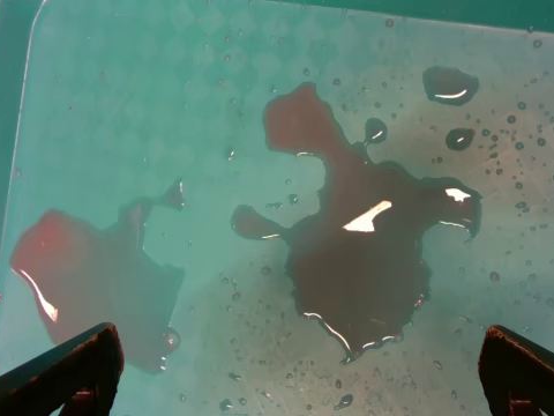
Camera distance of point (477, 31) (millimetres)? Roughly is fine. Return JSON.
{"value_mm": 153}
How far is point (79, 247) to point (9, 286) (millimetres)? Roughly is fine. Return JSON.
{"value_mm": 64}
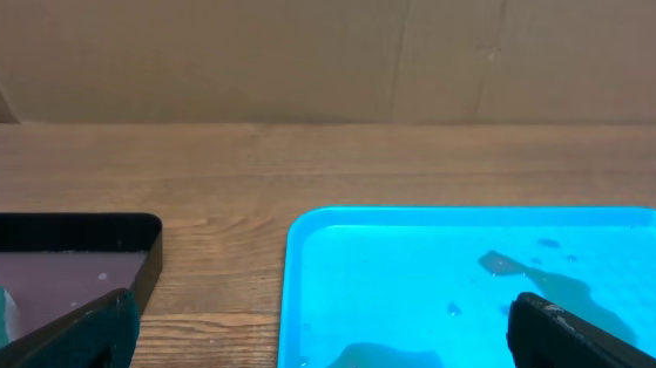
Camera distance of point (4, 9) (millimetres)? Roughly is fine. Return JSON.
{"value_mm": 518}
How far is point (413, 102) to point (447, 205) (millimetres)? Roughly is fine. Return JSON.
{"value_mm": 235}
